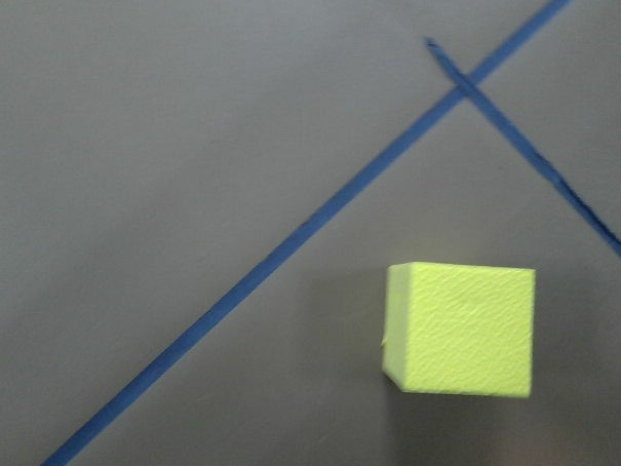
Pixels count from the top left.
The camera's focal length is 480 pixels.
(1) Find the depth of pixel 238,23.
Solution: 308 mm
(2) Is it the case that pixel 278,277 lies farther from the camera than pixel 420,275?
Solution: yep
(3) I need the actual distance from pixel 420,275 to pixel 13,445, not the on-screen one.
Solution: 253 mm
